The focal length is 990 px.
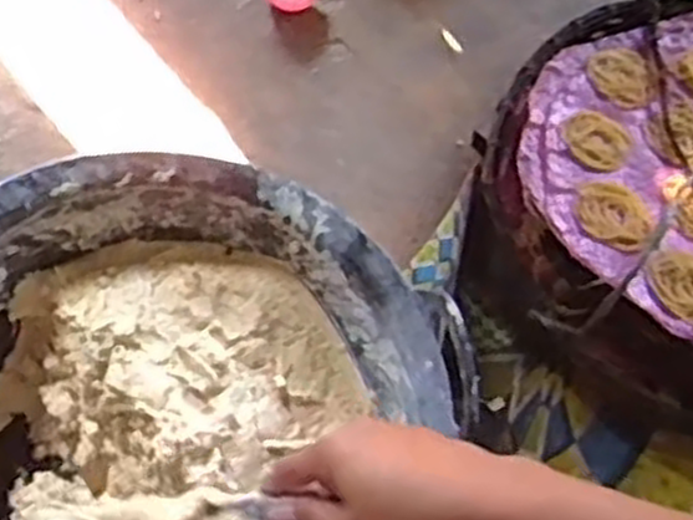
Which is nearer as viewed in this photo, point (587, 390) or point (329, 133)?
point (587, 390)

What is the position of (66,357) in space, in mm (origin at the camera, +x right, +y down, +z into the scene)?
(-224, 78, 777)

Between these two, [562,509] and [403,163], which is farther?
[403,163]

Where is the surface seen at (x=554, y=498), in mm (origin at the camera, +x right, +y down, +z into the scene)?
(97, 112, 477)

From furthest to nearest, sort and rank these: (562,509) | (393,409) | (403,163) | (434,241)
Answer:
(403,163), (434,241), (393,409), (562,509)

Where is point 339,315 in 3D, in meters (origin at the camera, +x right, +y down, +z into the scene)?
(-0.007, 0.044, 0.788)

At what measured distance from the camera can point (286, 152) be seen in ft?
3.239

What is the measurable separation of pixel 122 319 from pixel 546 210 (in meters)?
0.374

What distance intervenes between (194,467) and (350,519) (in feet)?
0.826

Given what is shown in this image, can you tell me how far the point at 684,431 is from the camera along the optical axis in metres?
0.878

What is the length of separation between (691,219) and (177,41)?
0.527 m

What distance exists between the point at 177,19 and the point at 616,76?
442mm

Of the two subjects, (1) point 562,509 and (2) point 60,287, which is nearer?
(1) point 562,509

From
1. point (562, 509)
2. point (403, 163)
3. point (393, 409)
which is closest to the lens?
point (562, 509)

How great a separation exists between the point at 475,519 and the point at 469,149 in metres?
0.544

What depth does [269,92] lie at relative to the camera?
39.37 inches

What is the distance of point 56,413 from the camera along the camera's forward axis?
0.781 meters

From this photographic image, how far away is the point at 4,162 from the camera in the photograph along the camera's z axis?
0.931 metres

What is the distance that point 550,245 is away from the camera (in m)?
0.879

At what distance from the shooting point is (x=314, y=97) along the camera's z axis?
1.000 meters

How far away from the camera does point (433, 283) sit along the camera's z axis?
0.830 metres

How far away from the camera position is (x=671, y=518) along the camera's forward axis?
47.0 cm

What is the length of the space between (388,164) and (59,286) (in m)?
0.357
